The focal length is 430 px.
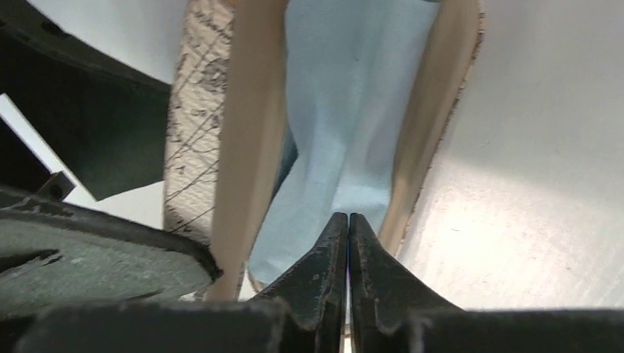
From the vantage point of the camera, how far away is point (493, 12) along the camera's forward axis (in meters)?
0.14

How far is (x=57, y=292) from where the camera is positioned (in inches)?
4.62

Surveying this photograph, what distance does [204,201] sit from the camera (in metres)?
0.11

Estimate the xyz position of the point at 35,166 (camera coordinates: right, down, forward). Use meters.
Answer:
(-0.110, -0.004, 0.182)

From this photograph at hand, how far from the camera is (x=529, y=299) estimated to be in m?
0.17

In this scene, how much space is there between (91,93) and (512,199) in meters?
0.16

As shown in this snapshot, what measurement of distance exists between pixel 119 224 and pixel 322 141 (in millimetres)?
72

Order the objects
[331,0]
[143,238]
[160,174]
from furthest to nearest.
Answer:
[160,174] → [331,0] → [143,238]

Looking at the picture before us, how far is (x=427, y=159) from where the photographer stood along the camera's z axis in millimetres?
149

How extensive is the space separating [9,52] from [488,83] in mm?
163

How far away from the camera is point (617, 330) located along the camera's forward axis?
31 millimetres

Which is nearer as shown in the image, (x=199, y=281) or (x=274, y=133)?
(x=199, y=281)

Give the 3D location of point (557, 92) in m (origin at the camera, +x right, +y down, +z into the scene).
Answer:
(0.081, -0.028, 0.135)

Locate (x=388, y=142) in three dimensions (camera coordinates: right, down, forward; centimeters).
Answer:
(2.7, -1.2, 14.7)

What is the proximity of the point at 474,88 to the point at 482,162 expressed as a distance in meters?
0.03

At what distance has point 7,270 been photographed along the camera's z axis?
0.11 m

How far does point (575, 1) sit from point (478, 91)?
4.0 cm

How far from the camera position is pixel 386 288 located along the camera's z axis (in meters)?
0.08

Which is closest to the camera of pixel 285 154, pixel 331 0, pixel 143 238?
pixel 143 238

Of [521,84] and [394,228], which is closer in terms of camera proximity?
[521,84]

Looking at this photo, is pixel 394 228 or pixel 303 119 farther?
pixel 394 228

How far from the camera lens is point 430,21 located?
0.406 ft

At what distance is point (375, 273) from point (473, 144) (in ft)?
0.28
